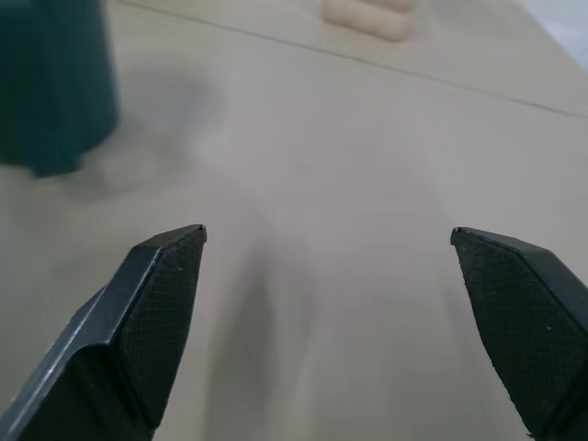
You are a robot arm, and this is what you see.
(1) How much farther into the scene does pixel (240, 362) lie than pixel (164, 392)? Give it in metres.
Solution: 0.046 metres
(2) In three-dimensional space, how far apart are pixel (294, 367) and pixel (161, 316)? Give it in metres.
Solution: 0.062 metres
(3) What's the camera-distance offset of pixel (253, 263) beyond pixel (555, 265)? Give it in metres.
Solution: 0.071 metres
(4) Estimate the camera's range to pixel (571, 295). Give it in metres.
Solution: 0.063 metres
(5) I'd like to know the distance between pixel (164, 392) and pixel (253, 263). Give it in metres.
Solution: 0.075 metres
